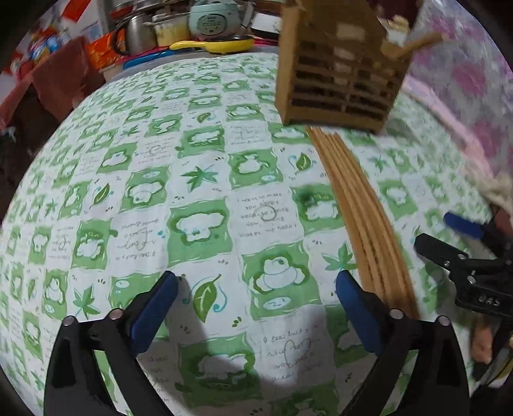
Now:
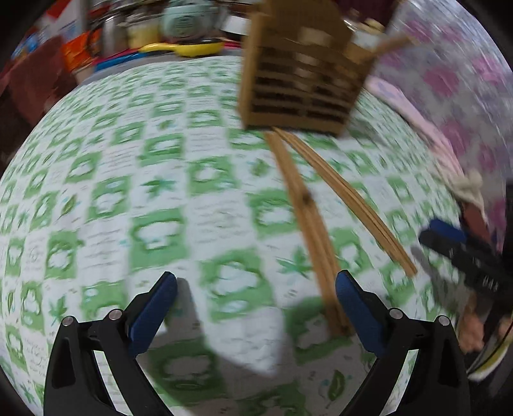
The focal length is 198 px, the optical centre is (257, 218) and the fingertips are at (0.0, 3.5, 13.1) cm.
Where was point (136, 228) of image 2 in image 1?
[175, 219]
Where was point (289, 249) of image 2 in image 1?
[335, 245]
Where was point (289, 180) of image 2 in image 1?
[332, 175]
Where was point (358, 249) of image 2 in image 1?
[400, 248]
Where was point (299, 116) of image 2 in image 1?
[339, 112]
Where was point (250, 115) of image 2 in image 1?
[291, 109]
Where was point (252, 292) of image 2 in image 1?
[296, 289]
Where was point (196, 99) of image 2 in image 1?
[233, 93]
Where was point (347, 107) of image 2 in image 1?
[386, 104]
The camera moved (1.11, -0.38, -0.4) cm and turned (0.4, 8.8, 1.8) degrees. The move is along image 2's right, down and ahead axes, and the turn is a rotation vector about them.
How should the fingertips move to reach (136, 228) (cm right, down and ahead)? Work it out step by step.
In image 1: (175, 219)
Lens distortion: too large to triangulate
Depth ≈ 12.6 cm
Right of the camera ≈ -8.9 cm
Down from the camera ≈ 0.8 cm
From the fingertips = (right, down, depth) - fingertips = (-8.9, 0.8, 12.6) - (0.0, 3.5, 13.1) = (-8.9, -2.7, -0.5) cm
Between the fingers? no
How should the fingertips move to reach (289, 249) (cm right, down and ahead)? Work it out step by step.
In image 1: (335, 245)
Lens distortion: too large to triangulate
Depth ≈ 14.1 cm
Right of the camera = (x - centre x) * depth / focal length = (289 - 257) * 14.1 / 198 = 2.3 cm
Down from the camera = (y - centre y) * depth / focal length = (249 - 218) * 14.1 / 198 = 2.2 cm
From the fingertips = (right, down, depth) - fingertips = (2.3, 2.2, 14.1) - (0.0, 3.5, 13.1) = (2.3, -1.3, 1.0) cm
Between the fingers? maybe
